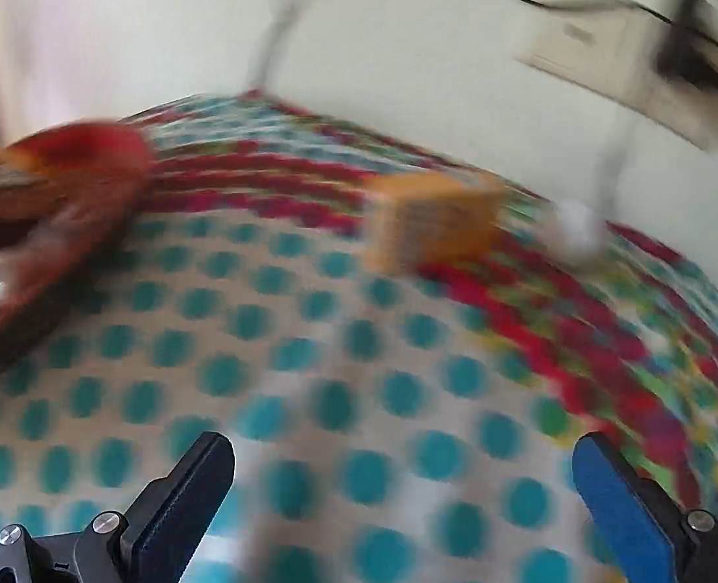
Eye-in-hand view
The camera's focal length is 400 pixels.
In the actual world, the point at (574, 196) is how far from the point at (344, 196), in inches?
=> That's roughly 8.2 in.
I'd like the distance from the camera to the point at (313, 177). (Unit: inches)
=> I'd say 12.6 in.
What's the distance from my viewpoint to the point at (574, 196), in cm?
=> Depth: 32.4 cm.
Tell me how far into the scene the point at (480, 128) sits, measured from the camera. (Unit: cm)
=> Estimated at 33.8 cm.
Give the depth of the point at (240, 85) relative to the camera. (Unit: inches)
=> It's about 17.6 in away.
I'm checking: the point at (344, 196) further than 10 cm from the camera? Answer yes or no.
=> yes
